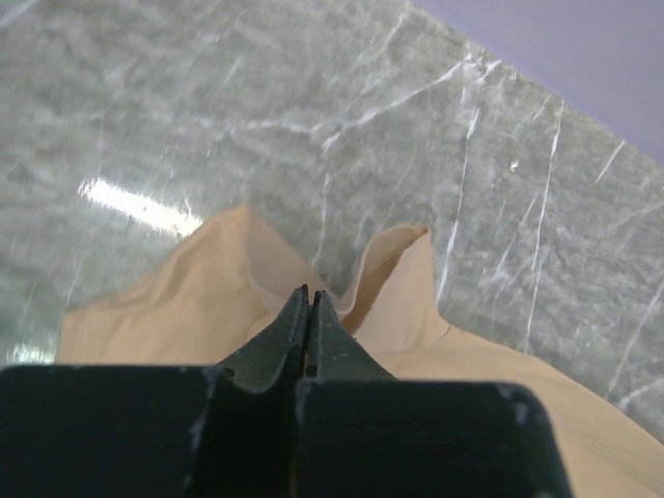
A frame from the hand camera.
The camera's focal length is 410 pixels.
Q: The point at (356,59) or the point at (638,349): which one is nearer the camera?
A: the point at (356,59)
Q: From where this photo was taken, how far away is the point at (605,64)? Report lengths in cm.
A: 38.3 cm
Q: How far off is the point at (26,159) from whoever took this picture? Report lengths in cm.
A: 27.9 cm
Q: I'm wondering how far the point at (26,159) is from the point at (605,64). Report lengths in cm.
A: 49.8 cm
Q: Which object, the point at (150,58) or the point at (522,153), has more distance to the camera?
A: the point at (522,153)
Q: How far is it from the point at (573,471) over to the point at (638,349)? Report lengths in cm.
A: 15.4 cm
Q: Work out how far the point at (573,471) is from the camera's viewpoint. Report lengths in cm.
A: 42.1 cm
